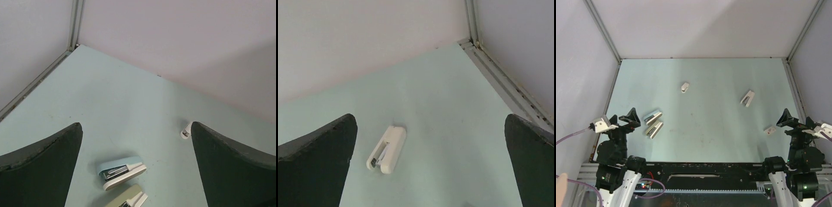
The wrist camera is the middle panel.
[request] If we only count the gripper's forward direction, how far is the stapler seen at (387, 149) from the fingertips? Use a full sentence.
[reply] In the gripper's forward direction, the gap from the tips to the stapler seen at (387, 149) measures 148mm.
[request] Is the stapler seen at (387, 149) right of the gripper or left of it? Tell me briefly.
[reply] The stapler seen at (387, 149) lies to the gripper's left.
